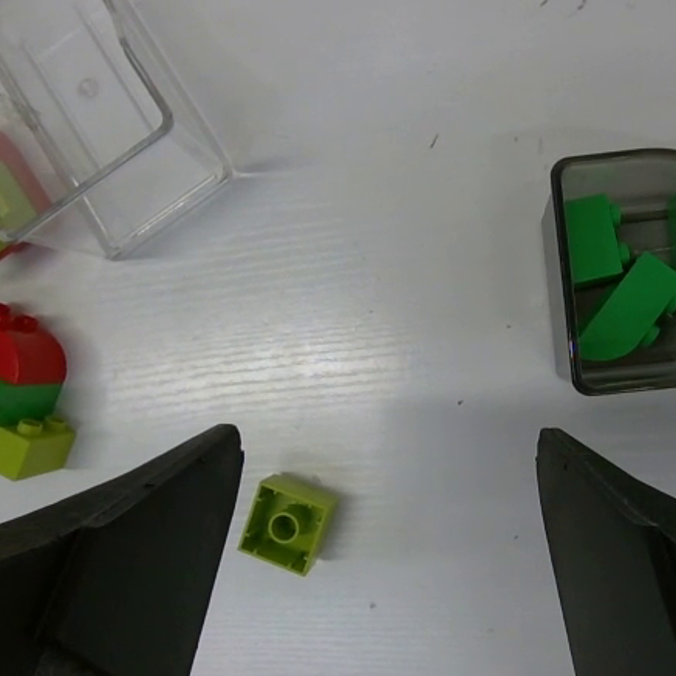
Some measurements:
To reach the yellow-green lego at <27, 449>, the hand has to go left.
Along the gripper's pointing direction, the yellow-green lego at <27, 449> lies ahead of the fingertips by 55 millimetres.
